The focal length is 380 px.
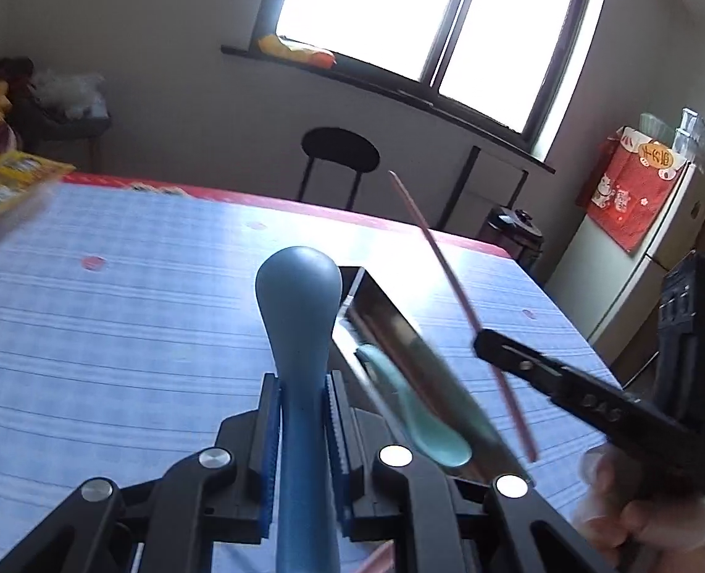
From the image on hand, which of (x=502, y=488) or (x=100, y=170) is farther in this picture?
(x=100, y=170)

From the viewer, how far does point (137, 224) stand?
1.301ft

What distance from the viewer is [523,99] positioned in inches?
61.77

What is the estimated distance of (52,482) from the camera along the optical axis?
15.1 centimetres

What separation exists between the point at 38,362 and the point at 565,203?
7.185 ft

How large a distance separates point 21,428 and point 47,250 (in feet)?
0.71

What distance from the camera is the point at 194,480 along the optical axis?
66 millimetres

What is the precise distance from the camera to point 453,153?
146.5 centimetres

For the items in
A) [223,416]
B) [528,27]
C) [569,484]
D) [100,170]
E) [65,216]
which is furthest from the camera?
[528,27]

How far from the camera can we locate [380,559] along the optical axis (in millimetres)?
189

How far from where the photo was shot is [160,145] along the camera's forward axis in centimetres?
106.4

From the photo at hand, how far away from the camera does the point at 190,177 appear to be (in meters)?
1.16

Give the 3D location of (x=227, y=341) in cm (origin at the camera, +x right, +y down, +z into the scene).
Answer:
(-10.5, 4.7, 30.9)

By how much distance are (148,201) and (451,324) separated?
1.399 ft

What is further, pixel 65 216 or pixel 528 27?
pixel 528 27

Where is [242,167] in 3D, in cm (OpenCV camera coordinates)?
(-36.4, -40.6, 121.2)

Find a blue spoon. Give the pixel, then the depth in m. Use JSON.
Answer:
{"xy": [300, 329], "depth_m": 0.136}

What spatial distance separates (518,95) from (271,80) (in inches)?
46.96
